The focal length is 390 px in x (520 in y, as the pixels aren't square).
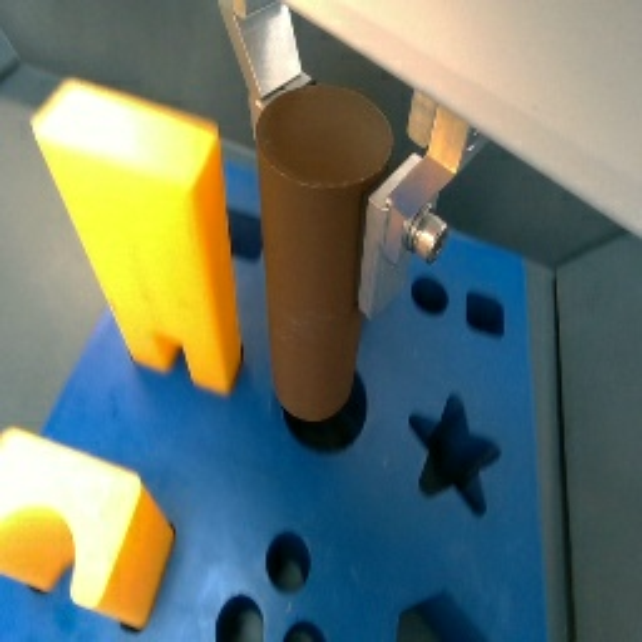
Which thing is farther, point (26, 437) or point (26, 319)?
point (26, 319)

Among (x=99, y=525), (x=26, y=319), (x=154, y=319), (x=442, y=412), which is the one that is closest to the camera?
(x=99, y=525)

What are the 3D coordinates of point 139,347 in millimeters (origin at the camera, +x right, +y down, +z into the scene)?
(-83, 9, 185)

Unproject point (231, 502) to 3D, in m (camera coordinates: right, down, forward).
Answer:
(-0.036, 0.060, 0.171)

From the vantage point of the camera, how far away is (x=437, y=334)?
21.9 cm

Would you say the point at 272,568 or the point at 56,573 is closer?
the point at 56,573

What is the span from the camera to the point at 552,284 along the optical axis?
30.8 centimetres

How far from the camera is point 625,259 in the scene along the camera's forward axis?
0.27 metres

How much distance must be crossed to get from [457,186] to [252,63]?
0.724 ft

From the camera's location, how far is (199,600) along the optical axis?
154mm

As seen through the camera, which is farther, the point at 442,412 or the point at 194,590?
the point at 442,412

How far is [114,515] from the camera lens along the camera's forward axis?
0.387 feet

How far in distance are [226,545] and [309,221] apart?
0.11 metres

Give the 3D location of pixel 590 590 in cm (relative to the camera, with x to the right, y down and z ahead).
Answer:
(14.5, 10.6, 20.3)

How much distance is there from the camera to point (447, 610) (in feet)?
0.56

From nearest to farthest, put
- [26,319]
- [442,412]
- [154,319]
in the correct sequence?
[154,319], [442,412], [26,319]

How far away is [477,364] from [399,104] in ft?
0.53

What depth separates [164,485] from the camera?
172 mm

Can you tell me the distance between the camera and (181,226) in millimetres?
122

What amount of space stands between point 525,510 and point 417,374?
6.8 cm

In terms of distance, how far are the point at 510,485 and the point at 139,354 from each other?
0.18 meters

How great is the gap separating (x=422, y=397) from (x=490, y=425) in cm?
3.5

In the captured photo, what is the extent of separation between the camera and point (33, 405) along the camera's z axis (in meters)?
0.23
